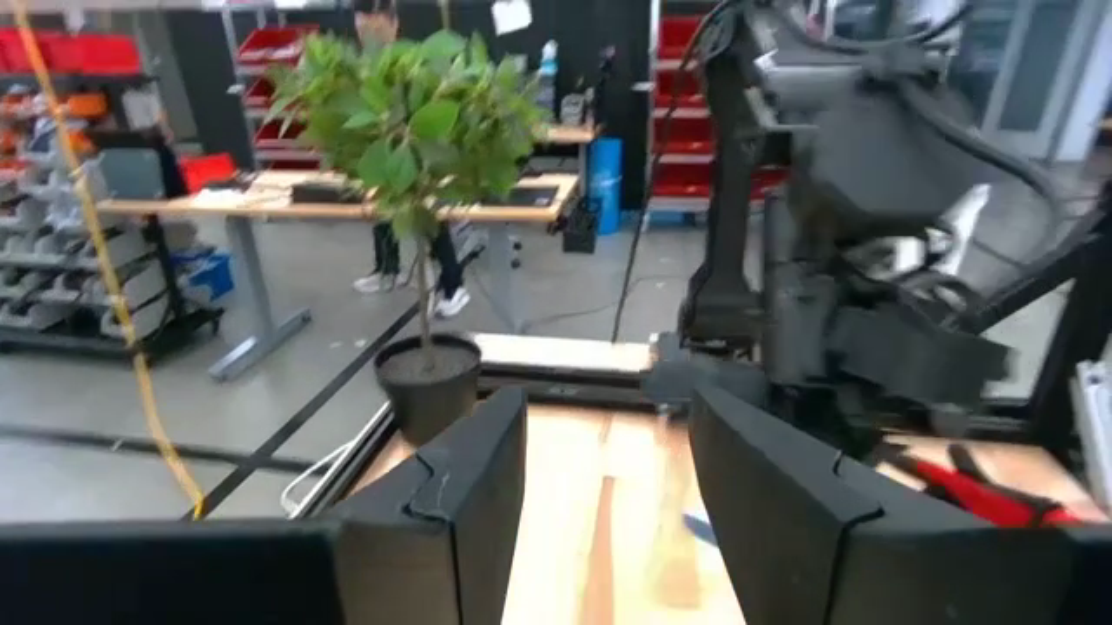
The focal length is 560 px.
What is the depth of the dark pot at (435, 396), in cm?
59.5
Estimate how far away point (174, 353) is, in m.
2.668
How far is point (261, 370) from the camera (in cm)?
252.6
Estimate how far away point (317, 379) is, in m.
2.456
